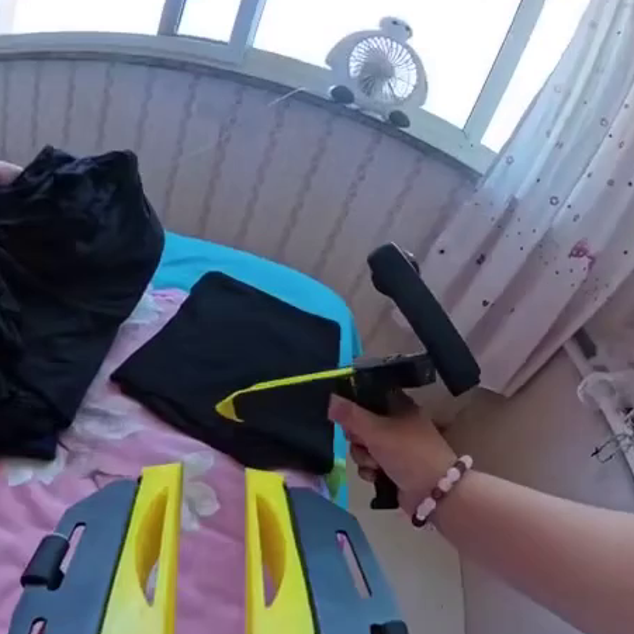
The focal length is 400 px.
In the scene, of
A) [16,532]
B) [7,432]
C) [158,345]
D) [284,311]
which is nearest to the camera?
[16,532]

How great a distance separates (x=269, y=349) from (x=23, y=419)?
0.313 meters

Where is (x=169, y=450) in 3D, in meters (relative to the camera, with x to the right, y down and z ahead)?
(-0.131, 0.115, 0.322)

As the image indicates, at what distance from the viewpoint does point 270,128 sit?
3.581ft

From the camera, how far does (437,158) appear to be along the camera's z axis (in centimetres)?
110.0

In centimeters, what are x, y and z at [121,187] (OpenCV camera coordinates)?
(-19.4, -15.1, 39.5)

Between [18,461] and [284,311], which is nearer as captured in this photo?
[18,461]

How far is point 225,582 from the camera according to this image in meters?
0.245

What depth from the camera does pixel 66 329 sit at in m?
0.328

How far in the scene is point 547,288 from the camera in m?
1.065

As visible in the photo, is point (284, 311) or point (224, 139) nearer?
point (284, 311)

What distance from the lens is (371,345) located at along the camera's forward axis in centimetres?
139.8

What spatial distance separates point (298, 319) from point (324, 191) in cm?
67.1

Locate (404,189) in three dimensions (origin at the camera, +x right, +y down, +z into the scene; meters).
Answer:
(0.252, -0.369, 1.150)

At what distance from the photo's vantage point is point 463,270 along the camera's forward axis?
1.135 m

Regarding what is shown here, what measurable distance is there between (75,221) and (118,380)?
167 mm

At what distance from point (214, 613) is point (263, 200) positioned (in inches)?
43.84

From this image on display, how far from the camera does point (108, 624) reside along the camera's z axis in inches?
1.94

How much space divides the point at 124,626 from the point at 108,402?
33.4 cm

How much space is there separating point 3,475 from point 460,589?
1.244 metres

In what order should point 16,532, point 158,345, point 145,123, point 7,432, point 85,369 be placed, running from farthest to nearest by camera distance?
point 145,123
point 158,345
point 85,369
point 7,432
point 16,532

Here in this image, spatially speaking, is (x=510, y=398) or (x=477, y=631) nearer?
(x=477, y=631)

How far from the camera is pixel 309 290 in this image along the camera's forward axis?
702 millimetres
